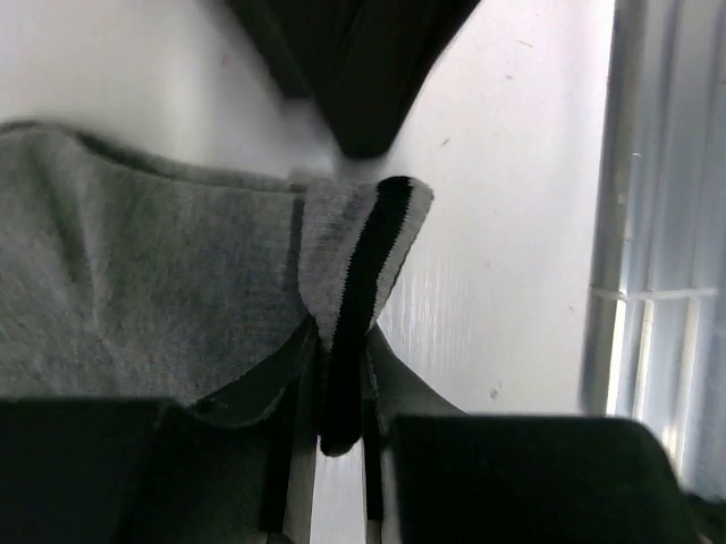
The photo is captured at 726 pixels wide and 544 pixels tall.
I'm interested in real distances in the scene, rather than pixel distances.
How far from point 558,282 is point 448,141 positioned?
0.078 metres

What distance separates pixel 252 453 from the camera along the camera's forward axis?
0.168 feet

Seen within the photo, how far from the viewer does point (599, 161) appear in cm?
19.0

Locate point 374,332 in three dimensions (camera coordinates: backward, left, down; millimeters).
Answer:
(-126, -4, 16)

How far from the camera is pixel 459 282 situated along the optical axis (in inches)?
6.88

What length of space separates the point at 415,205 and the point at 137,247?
8.5cm

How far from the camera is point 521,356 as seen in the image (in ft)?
0.614

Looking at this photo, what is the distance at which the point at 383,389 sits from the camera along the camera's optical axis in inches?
3.43

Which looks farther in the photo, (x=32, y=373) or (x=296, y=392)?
(x=32, y=373)

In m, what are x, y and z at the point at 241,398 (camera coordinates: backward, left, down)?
(-0.080, 0.022, 0.022)

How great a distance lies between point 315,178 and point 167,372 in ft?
0.263

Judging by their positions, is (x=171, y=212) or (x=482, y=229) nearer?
(x=171, y=212)

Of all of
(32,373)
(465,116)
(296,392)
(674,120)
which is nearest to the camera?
(296,392)

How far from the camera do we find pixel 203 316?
5.52 inches

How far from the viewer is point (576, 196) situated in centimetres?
18.8

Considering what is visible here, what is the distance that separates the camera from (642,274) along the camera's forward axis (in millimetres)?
201

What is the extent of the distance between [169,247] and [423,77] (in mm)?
89

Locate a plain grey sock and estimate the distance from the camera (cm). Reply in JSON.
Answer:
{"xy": [148, 283], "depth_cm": 13.5}
